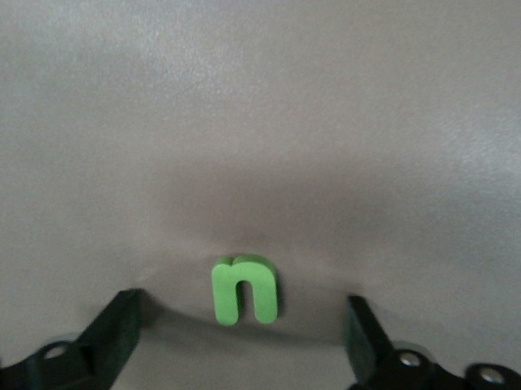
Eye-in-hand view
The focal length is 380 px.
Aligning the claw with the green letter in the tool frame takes 0.006 metres to the right and 0.029 metres up.
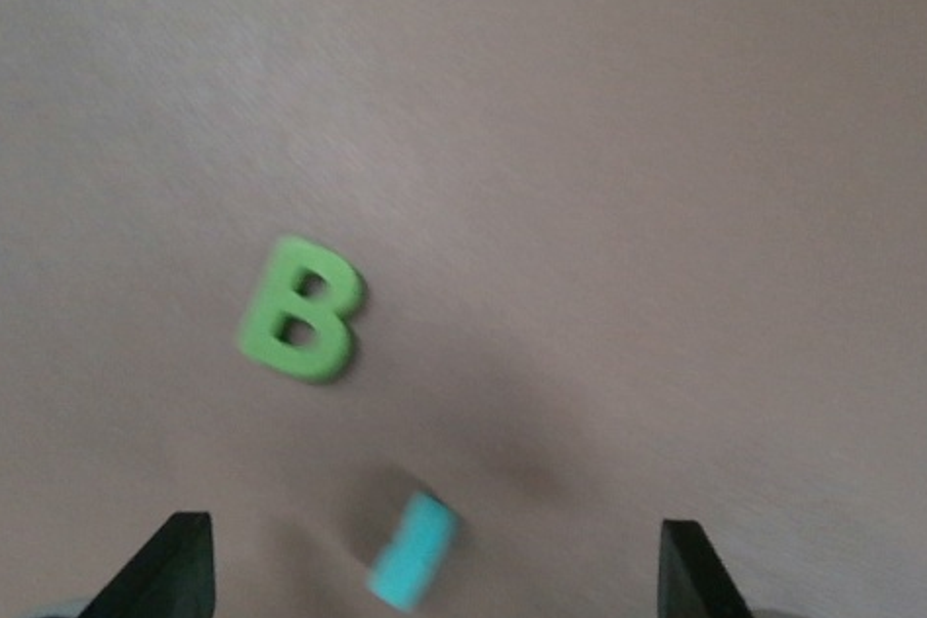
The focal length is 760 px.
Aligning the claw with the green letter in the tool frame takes 0.040 metres to the left and 0.051 metres up.
